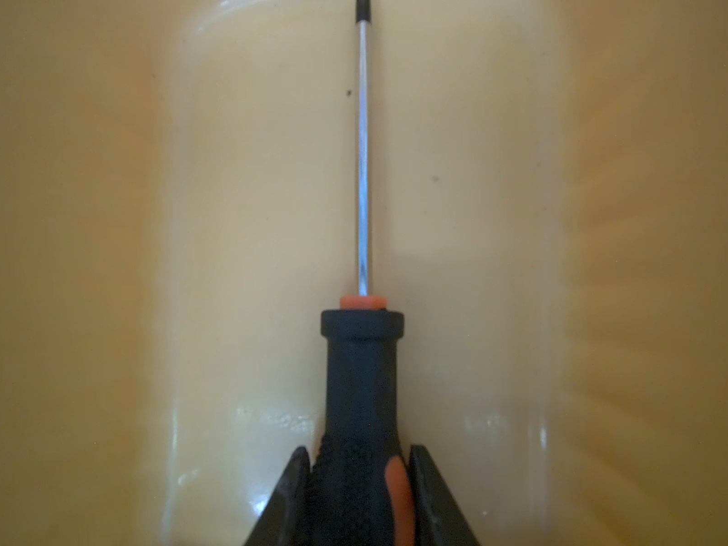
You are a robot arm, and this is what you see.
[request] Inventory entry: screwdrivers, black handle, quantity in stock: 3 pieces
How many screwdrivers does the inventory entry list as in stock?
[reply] The inventory entry lists 3 pieces in stock.
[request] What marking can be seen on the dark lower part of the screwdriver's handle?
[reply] An orange patch
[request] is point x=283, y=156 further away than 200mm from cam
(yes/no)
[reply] no
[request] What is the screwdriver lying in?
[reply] It is lying in a shiny yellow container with raised sides.
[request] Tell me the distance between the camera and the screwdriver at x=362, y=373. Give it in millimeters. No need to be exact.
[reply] 81
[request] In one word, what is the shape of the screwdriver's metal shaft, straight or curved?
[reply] Straight
